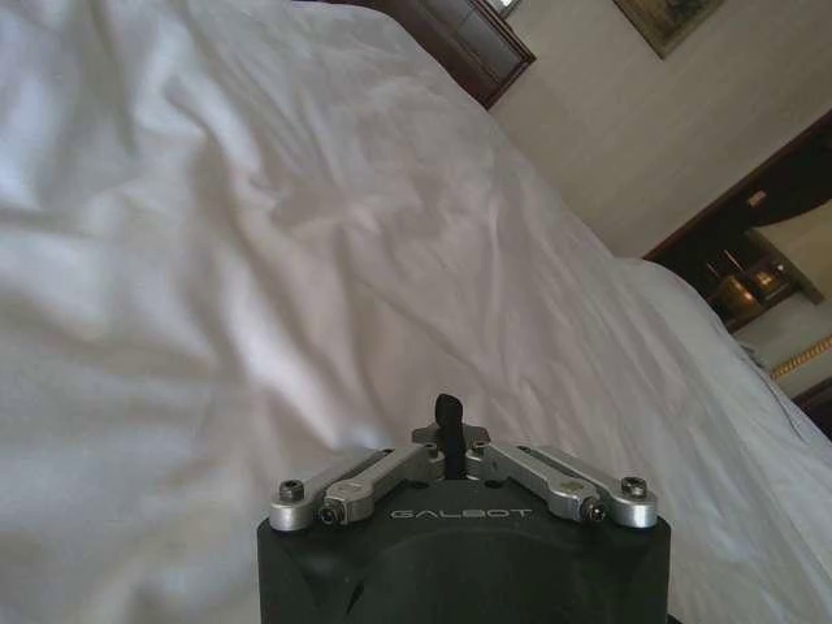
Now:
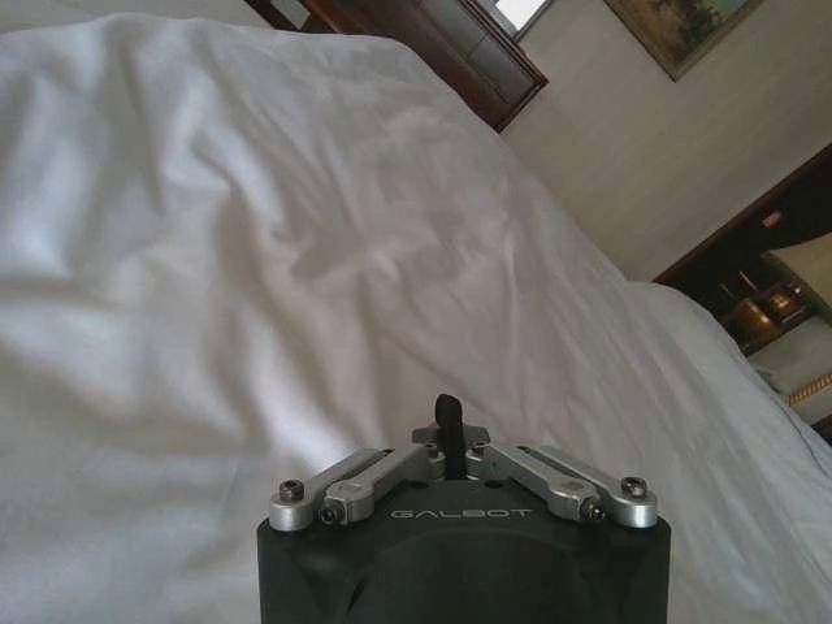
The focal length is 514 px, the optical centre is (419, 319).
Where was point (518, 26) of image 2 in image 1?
[505, 2]
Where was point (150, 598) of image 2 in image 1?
[122, 503]
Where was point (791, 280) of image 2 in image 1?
[774, 257]
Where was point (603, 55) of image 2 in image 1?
[592, 31]
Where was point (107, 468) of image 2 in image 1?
[77, 383]
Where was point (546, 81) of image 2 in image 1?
[534, 58]
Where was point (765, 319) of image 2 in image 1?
[748, 296]
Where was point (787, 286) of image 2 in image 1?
[770, 263]
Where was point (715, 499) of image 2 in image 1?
[694, 459]
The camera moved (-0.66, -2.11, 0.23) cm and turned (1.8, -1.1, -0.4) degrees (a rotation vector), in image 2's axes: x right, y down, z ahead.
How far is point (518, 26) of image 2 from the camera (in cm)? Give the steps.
Match in image 1: (505, 2)
Lens distortion: small
Corrected for the turn = (505, 2) rotated by (-1.8, 1.1, 0.4) degrees = (516, 23)
Shift in y = 23 - 26 = -3 px, too small to triangulate
Depth by eye ~ 296.9 cm
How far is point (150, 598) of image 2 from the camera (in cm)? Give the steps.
Match in image 1: (122, 503)
Lens distortion: small
Corrected for the turn = (122, 503) rotated by (-1.8, 1.1, 0.4) degrees = (130, 517)
Shift in y = 517 - 598 = -81 px
Pixels from centre = 517 - 319 = 198 px
Depth = (focal length * move down - pixels from centre * move ahead) / shift = (514 * (-2.11) - 198 * 0.23) / (-81) = (-1084.54 - 45.54) / (-81) = -1130.08 / (-81) = 14.0 cm
